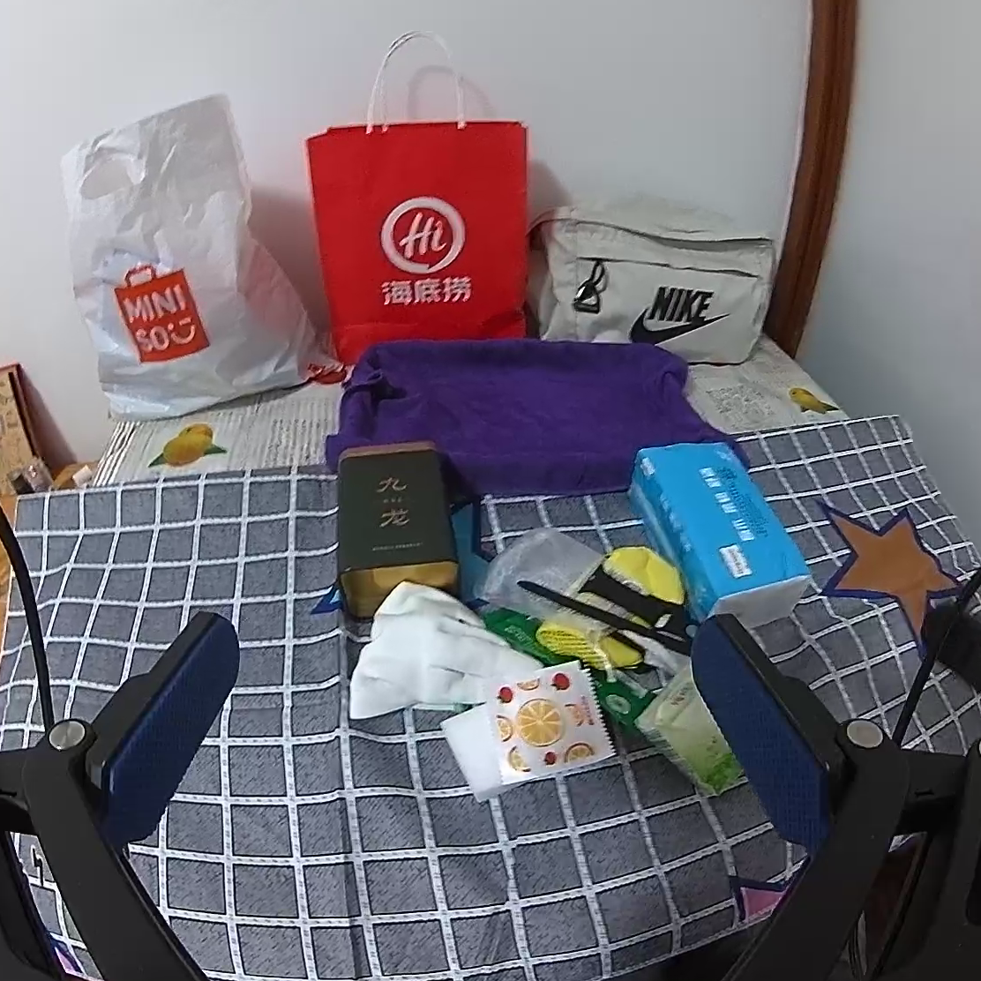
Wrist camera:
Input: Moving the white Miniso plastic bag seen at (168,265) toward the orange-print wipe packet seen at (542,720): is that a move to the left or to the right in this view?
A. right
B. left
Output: A
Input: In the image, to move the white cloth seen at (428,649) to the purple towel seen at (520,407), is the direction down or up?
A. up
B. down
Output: A
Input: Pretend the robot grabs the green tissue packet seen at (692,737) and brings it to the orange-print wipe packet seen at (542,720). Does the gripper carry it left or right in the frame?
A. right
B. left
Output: B
